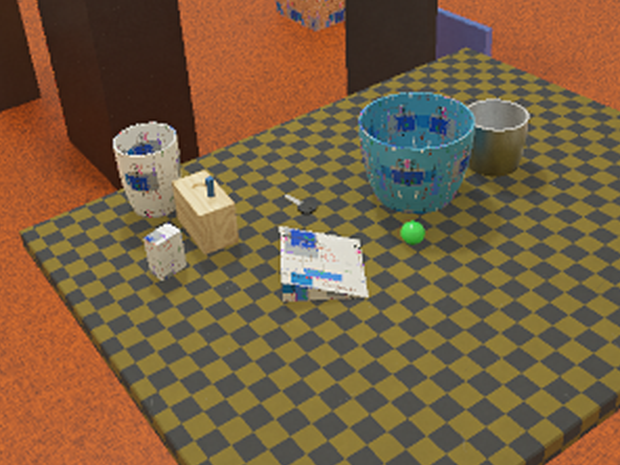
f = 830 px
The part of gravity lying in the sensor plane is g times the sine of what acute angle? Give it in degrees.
52°

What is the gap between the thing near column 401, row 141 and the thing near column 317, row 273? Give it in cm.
7.2 cm

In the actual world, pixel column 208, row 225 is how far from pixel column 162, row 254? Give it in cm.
7.0 cm

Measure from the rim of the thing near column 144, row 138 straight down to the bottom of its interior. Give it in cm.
10.1 cm

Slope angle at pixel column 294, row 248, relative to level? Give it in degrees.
16°

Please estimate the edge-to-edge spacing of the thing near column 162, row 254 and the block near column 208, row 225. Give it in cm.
2.9 cm

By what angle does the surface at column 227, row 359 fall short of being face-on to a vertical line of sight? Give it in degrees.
0°

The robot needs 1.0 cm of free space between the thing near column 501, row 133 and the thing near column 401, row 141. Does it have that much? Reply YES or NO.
YES

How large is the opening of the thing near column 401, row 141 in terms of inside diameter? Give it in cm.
13.7 cm

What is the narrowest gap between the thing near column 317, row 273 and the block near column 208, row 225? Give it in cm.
5.3 cm

